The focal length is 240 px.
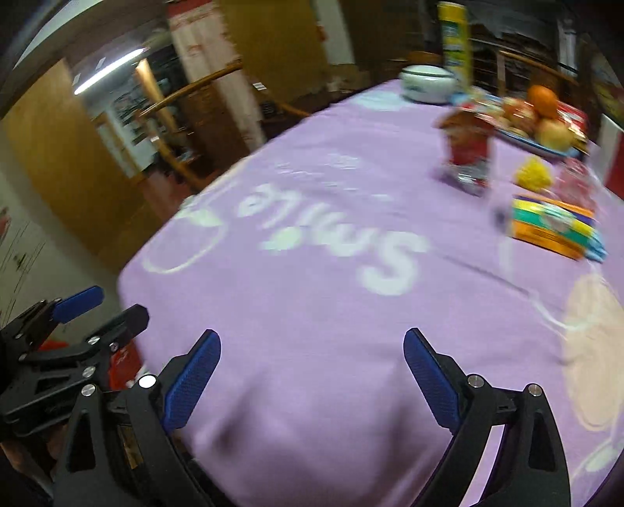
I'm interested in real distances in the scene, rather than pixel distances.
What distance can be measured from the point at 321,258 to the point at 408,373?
125 millimetres

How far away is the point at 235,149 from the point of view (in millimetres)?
956

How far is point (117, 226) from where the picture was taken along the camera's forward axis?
1.174 meters

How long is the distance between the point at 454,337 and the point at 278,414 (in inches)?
5.45

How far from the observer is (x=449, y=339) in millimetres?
148

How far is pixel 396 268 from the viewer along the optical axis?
0.640 ft

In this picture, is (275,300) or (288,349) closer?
(288,349)

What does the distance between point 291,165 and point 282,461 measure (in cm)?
35.5

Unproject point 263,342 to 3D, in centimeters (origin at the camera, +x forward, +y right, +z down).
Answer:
(18.4, -4.0, 6.2)

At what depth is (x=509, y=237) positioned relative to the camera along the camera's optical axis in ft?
0.589

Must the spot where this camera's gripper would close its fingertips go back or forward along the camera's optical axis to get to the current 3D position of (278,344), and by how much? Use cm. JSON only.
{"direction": "forward", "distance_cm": 5.1}

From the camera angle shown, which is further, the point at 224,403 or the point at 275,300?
the point at 275,300

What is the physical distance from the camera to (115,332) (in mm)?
99

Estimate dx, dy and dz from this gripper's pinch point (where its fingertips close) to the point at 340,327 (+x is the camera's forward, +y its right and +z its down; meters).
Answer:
(0.048, 0.020, 0.010)

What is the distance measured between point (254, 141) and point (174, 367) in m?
1.955

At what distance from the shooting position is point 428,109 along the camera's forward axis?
394mm

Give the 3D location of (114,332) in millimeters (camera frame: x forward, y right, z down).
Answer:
(99, -115, 39)

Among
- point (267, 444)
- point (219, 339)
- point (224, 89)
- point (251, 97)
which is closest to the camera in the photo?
point (219, 339)

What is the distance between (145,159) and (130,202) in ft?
11.839

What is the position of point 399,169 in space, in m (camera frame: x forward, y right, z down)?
(0.278, 0.112, -0.124)

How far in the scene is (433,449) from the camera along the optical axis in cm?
10.6

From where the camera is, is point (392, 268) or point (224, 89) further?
point (224, 89)

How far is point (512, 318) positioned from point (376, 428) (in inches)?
5.27

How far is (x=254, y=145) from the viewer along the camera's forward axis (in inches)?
66.97

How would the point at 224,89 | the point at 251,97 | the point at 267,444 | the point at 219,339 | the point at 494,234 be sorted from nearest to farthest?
the point at 219,339
the point at 267,444
the point at 494,234
the point at 224,89
the point at 251,97

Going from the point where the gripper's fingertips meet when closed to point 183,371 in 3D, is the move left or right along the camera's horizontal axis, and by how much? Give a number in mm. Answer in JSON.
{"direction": "left", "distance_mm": 51}

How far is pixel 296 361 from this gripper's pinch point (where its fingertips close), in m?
0.055
